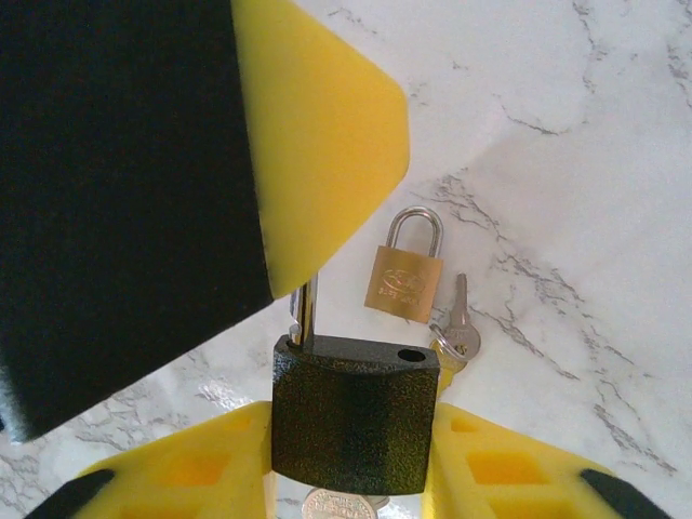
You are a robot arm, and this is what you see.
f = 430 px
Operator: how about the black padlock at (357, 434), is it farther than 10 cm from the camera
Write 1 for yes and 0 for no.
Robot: 0
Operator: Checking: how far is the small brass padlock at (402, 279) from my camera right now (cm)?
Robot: 15.6 cm
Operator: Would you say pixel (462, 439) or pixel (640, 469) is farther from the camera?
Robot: Pixel (640, 469)
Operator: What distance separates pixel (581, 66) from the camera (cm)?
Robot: 15.5 cm
